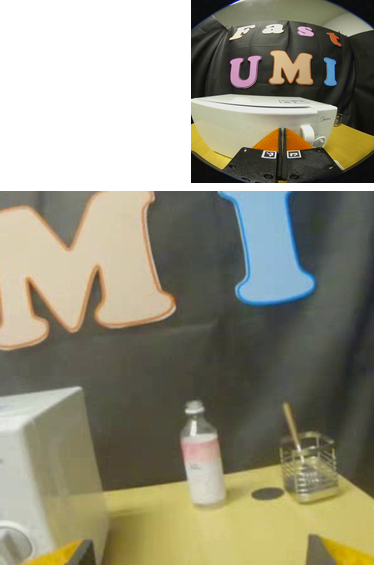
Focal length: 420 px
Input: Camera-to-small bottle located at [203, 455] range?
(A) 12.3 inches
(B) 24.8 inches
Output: B
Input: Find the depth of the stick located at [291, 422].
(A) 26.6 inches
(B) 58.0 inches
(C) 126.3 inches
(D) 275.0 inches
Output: A
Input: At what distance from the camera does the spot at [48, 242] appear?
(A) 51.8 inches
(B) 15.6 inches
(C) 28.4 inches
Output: C
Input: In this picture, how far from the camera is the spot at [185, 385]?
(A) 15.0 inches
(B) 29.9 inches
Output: B
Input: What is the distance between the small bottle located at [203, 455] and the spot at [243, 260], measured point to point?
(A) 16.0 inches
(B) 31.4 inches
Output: A
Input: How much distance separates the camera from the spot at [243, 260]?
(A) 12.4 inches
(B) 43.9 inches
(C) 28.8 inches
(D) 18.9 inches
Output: C
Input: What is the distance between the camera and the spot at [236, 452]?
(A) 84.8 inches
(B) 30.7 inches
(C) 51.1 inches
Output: B
